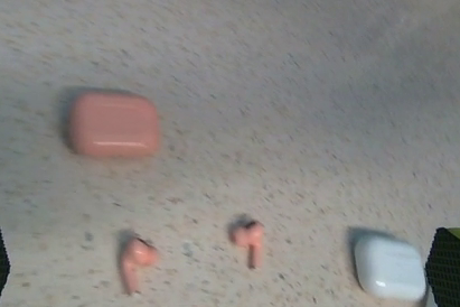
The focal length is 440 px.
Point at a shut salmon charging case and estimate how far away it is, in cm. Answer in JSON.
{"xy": [114, 124], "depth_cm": 28.3}
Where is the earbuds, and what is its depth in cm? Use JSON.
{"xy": [135, 261], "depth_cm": 25.5}
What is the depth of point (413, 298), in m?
0.33
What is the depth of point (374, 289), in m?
0.32
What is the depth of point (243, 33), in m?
0.41
